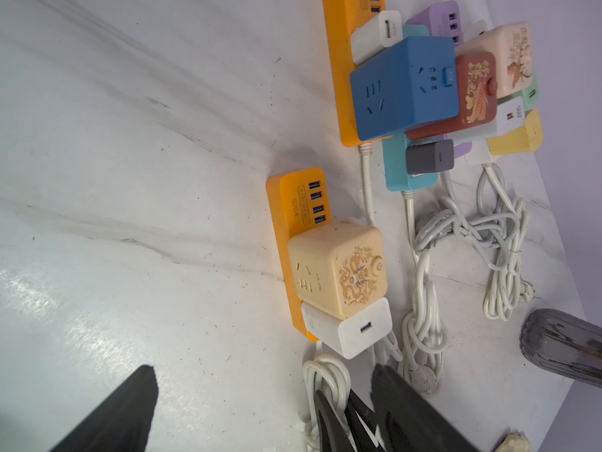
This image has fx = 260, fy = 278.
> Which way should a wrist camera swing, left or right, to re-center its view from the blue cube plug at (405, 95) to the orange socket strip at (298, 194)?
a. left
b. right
a
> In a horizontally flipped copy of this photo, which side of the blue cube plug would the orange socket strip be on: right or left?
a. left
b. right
b
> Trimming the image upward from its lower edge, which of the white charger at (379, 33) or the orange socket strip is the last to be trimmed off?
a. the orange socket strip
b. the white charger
b
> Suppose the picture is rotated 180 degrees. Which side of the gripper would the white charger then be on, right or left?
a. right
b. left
b
